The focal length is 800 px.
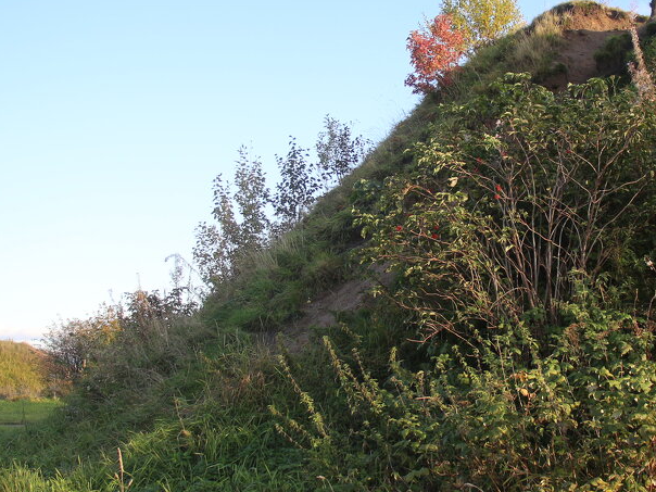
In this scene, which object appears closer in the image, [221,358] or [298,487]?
[298,487]

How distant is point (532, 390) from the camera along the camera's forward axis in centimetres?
528

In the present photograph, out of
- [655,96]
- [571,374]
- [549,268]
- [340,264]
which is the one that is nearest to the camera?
[571,374]

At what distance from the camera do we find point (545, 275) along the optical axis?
7.30 metres

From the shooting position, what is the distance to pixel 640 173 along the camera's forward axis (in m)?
6.95

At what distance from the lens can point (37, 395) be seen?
86.3 ft

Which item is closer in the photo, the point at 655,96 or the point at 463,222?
the point at 463,222

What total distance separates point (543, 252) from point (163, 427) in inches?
175

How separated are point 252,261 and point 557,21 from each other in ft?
24.9

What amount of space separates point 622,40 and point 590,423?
10230 mm

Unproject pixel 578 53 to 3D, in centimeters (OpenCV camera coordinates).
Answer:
(446, -342, 1382)

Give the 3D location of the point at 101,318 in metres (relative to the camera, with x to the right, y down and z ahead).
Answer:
(-5.51, 1.77, 20.46)

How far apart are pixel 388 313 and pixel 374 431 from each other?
247 centimetres

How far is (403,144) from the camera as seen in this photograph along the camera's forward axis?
1444 cm

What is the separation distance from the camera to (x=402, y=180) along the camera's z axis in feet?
25.1

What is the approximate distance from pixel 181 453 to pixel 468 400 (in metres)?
3.61

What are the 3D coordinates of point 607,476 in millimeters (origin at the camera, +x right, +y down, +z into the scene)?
(1612, 1325, 4545)

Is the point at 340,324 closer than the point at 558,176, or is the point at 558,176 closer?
the point at 558,176

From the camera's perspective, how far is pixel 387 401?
6873mm

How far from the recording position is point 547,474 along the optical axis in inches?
188

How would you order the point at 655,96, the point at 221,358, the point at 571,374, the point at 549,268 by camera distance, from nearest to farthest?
the point at 571,374, the point at 549,268, the point at 655,96, the point at 221,358

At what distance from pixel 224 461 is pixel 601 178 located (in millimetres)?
4438

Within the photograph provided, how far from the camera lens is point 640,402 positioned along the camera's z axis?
438 centimetres
